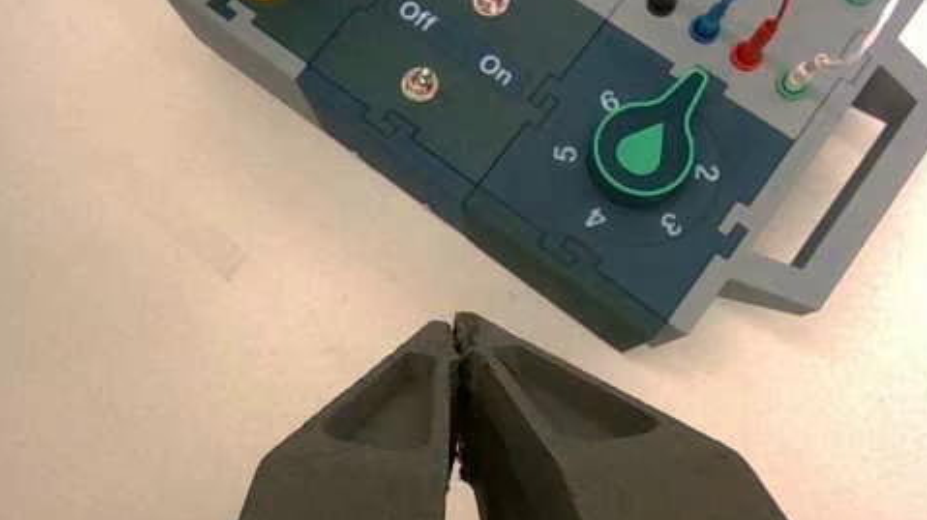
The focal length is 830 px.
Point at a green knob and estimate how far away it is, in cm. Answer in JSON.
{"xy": [643, 147], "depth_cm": 34.4}
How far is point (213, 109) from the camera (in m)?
0.49
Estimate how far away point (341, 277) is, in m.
0.45
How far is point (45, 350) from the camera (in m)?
0.46
